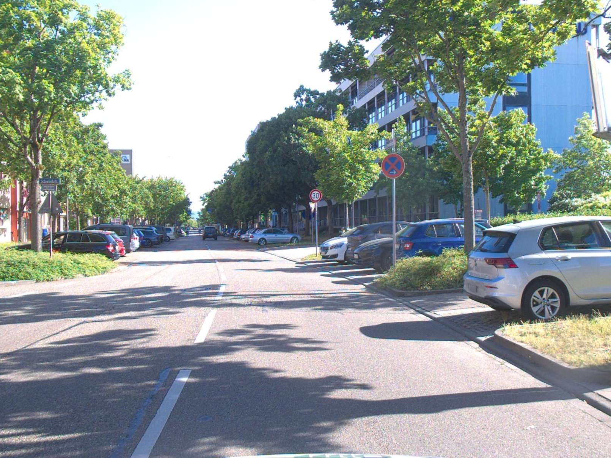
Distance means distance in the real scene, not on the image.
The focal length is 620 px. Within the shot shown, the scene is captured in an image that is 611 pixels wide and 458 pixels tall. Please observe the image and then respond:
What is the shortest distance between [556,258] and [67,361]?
674cm

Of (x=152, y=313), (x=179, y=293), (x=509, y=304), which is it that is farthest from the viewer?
(x=179, y=293)

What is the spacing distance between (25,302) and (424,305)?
8540mm

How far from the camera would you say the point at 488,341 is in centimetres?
823

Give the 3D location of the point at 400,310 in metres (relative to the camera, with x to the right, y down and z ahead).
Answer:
(1.74, 1.43, 11.36)

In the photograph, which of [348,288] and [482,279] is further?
[348,288]

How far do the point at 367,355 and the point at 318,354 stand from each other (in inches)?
23.4

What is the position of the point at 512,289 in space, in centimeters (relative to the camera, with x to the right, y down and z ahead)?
(300, 84, 893)

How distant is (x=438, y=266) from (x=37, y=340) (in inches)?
341

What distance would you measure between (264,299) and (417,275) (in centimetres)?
368

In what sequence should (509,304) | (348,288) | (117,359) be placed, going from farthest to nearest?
1. (348,288)
2. (509,304)
3. (117,359)

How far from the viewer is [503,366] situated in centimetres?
682

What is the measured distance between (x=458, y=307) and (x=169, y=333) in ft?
17.3

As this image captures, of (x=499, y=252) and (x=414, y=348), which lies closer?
(x=414, y=348)

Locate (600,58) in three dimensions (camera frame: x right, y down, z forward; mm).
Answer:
(3069, -1691, 6378)

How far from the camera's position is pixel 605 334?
24.5 feet

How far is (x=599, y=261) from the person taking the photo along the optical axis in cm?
897

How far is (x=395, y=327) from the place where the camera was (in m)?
9.41

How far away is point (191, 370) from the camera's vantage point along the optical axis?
6.54 m

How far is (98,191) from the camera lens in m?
57.7

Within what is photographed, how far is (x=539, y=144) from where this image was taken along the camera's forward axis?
47.7 metres

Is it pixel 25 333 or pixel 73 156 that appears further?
pixel 73 156

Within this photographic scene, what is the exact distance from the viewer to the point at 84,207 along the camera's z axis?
6820 cm
